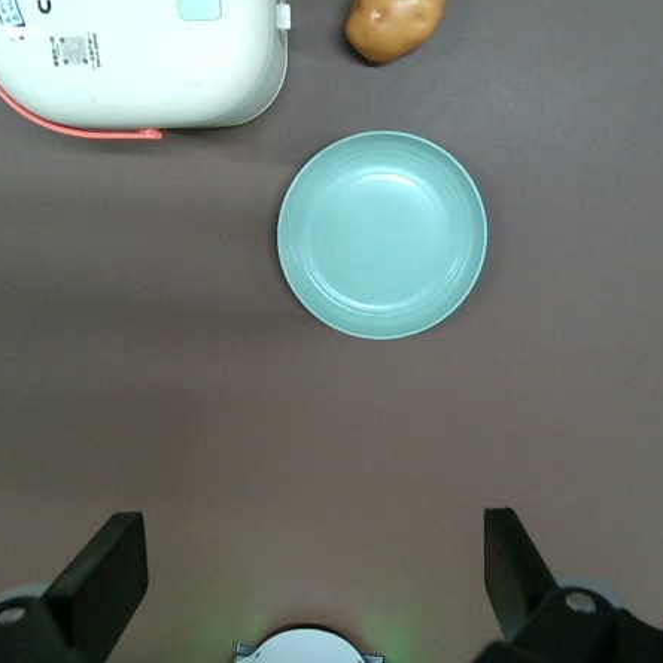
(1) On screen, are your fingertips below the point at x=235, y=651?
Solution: no
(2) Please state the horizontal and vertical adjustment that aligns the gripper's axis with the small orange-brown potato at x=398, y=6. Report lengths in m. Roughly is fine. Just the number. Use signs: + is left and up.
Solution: [-0.04, 0.25]
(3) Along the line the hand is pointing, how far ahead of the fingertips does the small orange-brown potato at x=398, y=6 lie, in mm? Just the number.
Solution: 342
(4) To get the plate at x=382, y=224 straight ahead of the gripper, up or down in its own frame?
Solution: up
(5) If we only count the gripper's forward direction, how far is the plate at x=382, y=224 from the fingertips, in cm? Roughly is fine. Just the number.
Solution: 41
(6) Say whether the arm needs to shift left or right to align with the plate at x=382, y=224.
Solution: right
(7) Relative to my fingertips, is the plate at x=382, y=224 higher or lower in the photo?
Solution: higher
